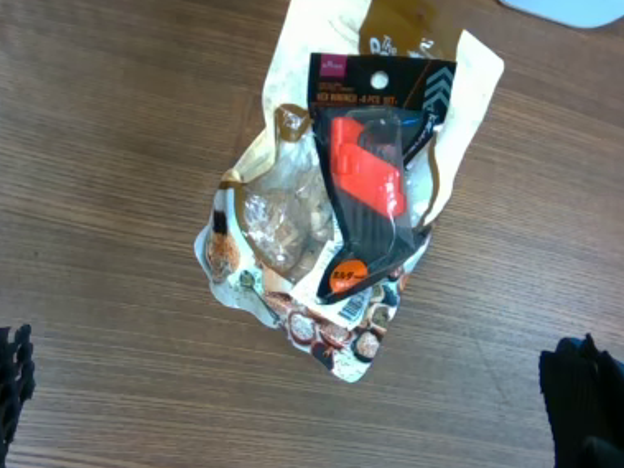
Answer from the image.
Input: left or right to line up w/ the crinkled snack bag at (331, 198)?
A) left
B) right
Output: B
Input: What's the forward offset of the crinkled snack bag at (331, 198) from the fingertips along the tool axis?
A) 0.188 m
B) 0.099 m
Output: A
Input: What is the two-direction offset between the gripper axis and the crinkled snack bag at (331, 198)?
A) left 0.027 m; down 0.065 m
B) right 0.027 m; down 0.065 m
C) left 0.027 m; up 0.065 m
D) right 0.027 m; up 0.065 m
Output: B
